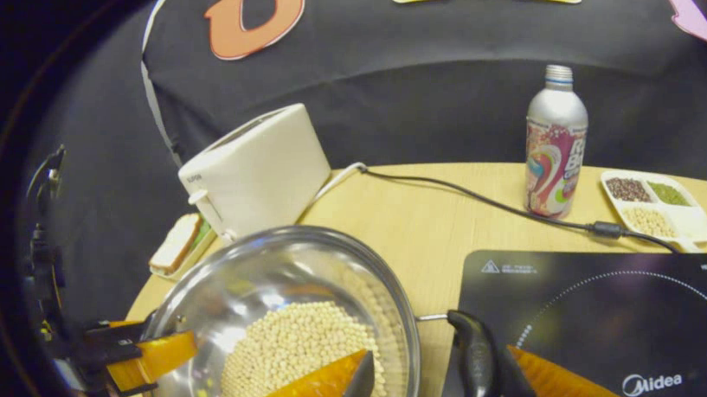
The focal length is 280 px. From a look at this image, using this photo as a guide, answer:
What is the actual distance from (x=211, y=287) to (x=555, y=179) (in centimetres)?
39.2

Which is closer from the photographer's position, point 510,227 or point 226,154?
point 510,227

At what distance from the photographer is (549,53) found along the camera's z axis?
0.345 metres

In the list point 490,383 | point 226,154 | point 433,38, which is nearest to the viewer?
point 490,383

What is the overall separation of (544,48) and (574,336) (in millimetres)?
517

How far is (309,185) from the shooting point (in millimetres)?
464

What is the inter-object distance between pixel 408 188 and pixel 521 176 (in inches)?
7.03

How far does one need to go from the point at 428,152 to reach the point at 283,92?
14.05 inches

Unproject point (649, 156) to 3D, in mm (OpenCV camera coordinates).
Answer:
(587, -146, 327)

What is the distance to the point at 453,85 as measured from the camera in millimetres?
466

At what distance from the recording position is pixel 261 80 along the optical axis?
553mm

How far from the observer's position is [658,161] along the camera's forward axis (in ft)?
1.036

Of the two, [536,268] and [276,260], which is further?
[276,260]

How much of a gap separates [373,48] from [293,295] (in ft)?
1.633

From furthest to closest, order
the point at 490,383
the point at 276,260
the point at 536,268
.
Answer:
1. the point at 276,260
2. the point at 536,268
3. the point at 490,383

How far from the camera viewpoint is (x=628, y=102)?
1.001ft

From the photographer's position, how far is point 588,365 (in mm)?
88

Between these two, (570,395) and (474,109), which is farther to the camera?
(474,109)

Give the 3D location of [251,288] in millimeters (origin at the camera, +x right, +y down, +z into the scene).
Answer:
(-107, 94, 254)

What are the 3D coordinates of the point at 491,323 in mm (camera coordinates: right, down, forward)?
(86, 91, 146)

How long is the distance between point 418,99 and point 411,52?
0.376 ft

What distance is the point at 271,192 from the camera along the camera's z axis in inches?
14.83

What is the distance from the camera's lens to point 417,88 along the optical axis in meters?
0.497
